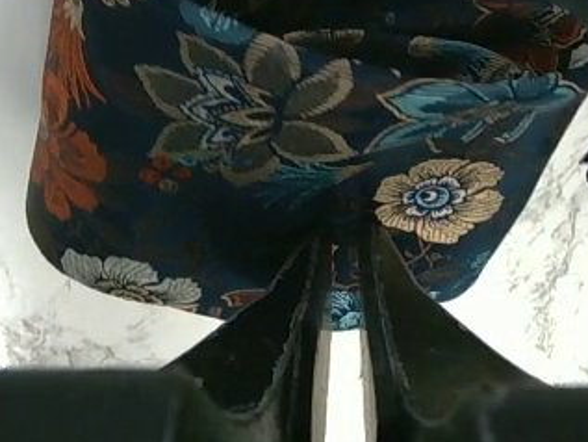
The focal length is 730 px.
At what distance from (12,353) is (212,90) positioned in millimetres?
120

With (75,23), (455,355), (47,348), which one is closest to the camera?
(455,355)

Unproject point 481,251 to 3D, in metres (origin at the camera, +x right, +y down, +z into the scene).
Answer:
(0.038, 0.006, 0.147)

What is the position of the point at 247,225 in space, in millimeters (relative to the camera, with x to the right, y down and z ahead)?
(-8, 1, 129)

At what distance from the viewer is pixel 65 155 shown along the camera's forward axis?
0.122 meters

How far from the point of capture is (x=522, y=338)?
256 mm

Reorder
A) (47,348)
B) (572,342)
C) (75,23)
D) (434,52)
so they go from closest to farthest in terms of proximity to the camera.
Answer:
(75,23) < (434,52) < (47,348) < (572,342)

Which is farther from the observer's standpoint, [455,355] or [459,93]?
[459,93]

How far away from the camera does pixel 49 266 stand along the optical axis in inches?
7.28

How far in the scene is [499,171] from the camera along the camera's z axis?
13.3 cm

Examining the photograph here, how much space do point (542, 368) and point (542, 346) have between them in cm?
1.3

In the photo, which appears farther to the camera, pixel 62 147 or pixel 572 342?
pixel 572 342

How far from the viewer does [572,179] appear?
8.56 inches

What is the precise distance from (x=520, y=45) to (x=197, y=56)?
0.077 meters

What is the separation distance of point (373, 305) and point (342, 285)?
0.033m

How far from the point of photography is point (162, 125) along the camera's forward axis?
114mm

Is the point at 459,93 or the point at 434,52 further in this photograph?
the point at 434,52

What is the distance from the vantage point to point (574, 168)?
0.215m

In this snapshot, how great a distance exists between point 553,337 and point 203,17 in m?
0.204

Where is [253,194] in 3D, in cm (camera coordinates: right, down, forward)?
(-0.7, -0.5, 12.4)

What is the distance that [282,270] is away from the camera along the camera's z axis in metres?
0.121

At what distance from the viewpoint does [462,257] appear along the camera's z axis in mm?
146

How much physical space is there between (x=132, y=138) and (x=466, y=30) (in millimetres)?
77
